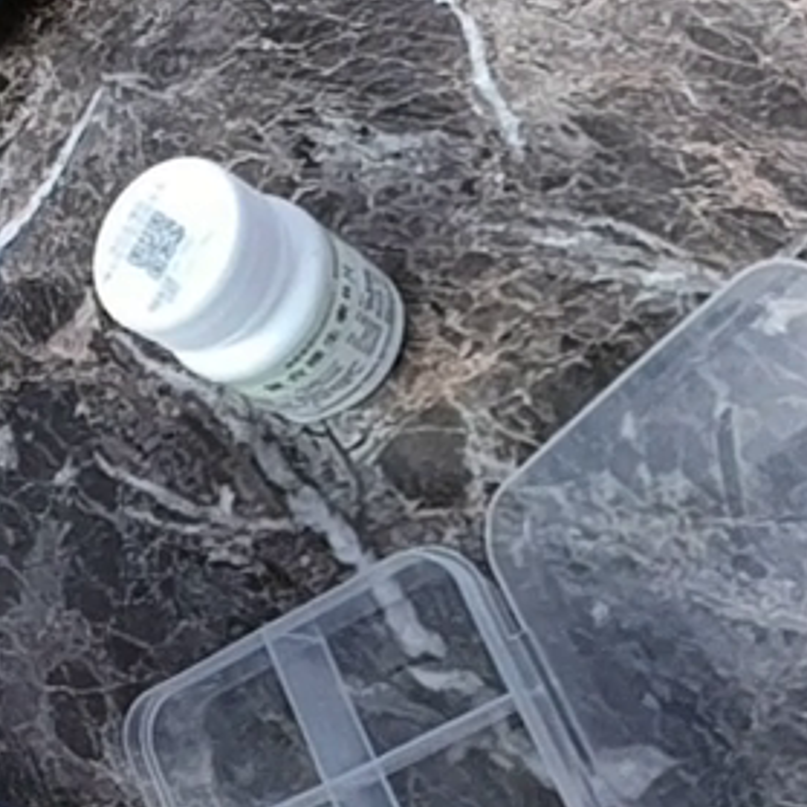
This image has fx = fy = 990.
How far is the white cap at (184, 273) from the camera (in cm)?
13.2
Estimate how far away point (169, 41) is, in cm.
20.4
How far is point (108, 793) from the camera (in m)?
0.17
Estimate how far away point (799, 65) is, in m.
0.16
